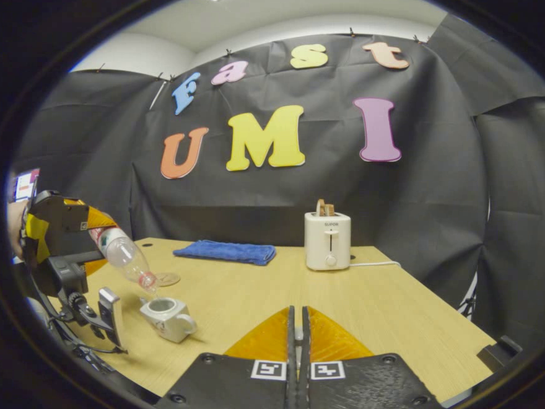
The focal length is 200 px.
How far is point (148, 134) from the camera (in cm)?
85.5
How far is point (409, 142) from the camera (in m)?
0.599
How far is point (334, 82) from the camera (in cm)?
65.9
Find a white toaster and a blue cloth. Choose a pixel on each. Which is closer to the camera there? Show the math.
White toaster: at (328, 228), depth ≈ 51.0 cm
Blue cloth: at (246, 253), depth ≈ 61.9 cm
Comparison: 51.0 < 61.9
Closer to the camera: white toaster
